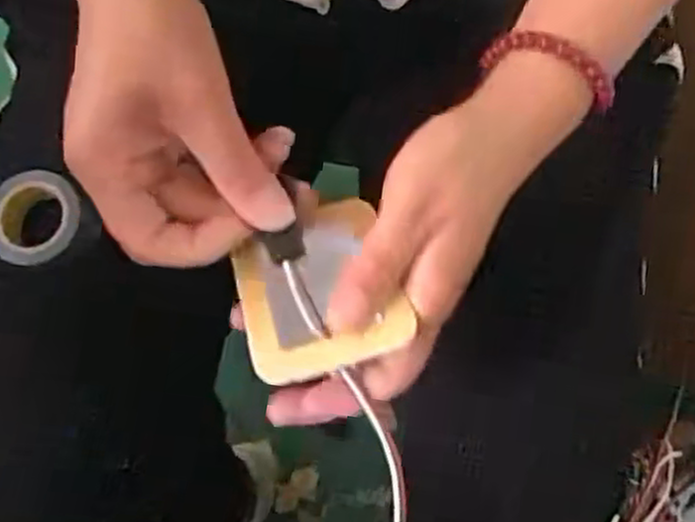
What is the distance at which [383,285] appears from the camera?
296 millimetres

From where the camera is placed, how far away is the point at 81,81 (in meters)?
0.292

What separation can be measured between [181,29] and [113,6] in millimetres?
27

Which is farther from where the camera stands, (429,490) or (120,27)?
(429,490)

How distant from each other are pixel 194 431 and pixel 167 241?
1.944ft

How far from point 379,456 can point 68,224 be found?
505 mm

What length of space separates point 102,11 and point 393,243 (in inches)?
5.56

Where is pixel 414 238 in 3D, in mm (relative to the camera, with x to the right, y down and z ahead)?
(26, -9, 295)

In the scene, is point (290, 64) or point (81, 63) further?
point (290, 64)

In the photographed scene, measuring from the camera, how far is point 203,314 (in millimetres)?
885

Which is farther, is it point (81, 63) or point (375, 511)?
point (375, 511)

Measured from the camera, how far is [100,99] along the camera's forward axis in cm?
28.8

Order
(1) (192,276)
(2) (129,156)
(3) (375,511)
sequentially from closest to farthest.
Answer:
(2) (129,156) → (3) (375,511) → (1) (192,276)

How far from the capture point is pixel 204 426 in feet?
2.796

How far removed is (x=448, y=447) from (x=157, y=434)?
31.1 cm

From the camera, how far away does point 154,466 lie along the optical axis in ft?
2.684

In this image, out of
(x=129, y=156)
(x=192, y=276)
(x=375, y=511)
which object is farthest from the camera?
(x=192, y=276)

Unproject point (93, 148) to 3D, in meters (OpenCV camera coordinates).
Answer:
(-0.094, -0.042, 0.287)

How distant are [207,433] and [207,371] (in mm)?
68

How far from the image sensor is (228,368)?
0.847m

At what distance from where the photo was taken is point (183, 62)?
29.4 cm

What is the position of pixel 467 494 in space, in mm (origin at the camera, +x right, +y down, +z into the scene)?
(123, 240, 780)

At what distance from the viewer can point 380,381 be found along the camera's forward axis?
30.6cm
